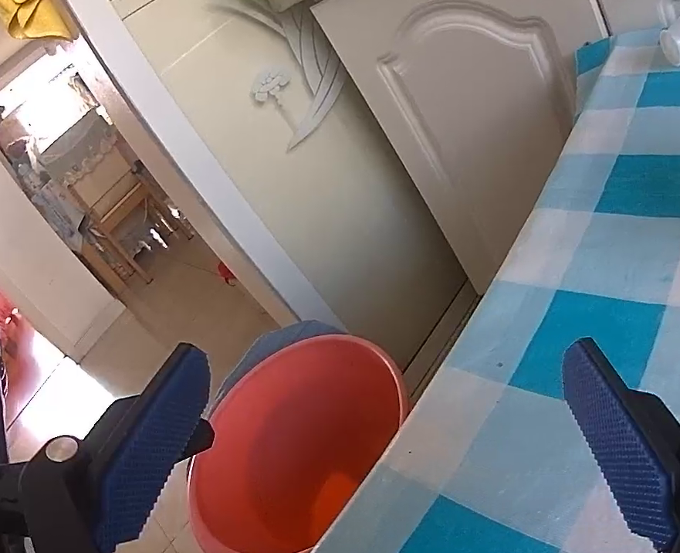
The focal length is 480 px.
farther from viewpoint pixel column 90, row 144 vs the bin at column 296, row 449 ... pixel column 90, row 144
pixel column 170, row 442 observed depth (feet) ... 0.3
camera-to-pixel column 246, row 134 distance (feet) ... 2.3
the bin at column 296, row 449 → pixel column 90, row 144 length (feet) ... 7.2
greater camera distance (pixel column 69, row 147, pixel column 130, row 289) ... pixel column 130, row 289
